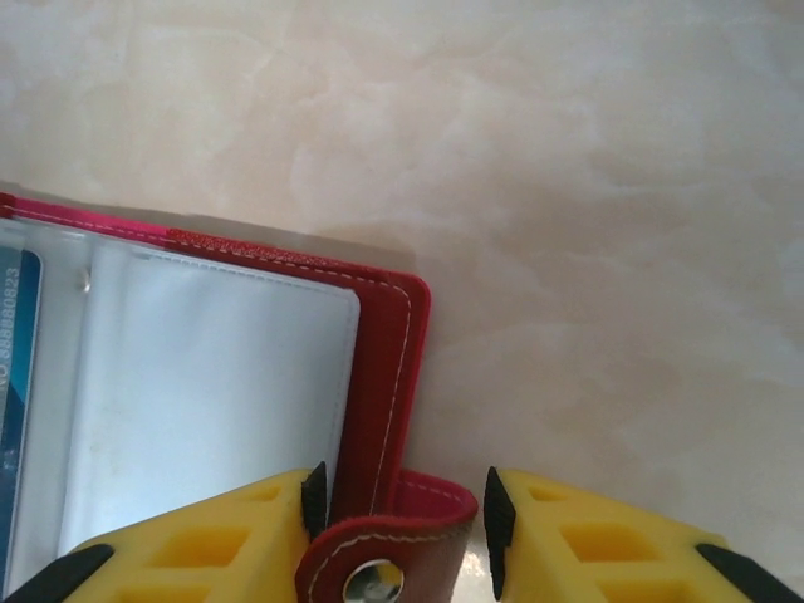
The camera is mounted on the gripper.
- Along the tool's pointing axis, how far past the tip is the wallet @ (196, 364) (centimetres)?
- 1.7cm
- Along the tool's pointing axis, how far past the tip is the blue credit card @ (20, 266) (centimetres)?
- 3.1cm
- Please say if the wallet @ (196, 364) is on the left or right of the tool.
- left
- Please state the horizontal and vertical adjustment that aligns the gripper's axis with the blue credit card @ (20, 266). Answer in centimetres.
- left by 8.3cm / up by 3.4cm
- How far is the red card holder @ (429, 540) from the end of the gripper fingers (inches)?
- 0.6in
